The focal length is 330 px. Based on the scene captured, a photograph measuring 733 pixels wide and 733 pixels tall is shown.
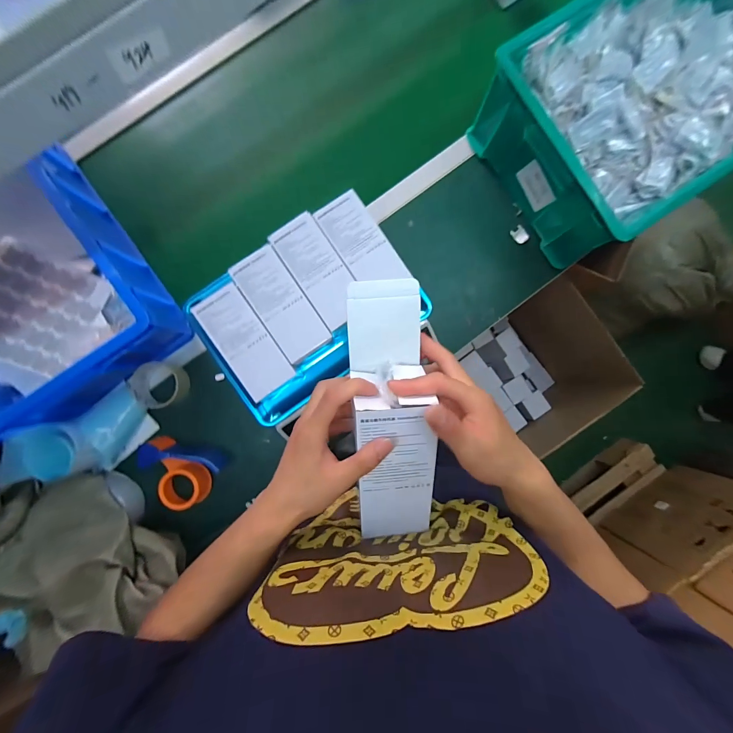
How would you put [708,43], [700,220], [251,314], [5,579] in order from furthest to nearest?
1. [700,220]
2. [708,43]
3. [5,579]
4. [251,314]

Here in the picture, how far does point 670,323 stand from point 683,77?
98.0 cm

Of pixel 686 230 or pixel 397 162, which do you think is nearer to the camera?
pixel 397 162

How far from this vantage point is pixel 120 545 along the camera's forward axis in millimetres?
545

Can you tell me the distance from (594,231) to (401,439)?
51.1cm

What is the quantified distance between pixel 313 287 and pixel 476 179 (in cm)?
44.5

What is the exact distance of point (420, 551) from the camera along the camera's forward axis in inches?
11.52

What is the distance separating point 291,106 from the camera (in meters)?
0.758

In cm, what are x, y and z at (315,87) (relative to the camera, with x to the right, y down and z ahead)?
(-11.6, -63.1, 74.4)

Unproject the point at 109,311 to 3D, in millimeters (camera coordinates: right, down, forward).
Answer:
(-484, -104, 622)

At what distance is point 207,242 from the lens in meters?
0.828

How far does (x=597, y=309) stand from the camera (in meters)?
1.309

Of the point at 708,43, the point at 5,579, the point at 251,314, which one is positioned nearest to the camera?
the point at 251,314

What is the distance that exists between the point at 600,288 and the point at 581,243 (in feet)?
2.761

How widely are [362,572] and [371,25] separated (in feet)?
3.195

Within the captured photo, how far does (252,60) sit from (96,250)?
550mm

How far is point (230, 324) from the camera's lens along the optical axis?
0.466m

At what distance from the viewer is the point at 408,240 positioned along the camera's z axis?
25.81 inches

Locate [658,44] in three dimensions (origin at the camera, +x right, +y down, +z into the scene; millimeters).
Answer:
(505, -557, 569)

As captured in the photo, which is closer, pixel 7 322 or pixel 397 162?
pixel 7 322

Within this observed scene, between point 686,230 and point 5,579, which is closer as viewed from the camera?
point 5,579

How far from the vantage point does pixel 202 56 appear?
0.662m

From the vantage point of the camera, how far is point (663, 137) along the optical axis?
58.4 centimetres
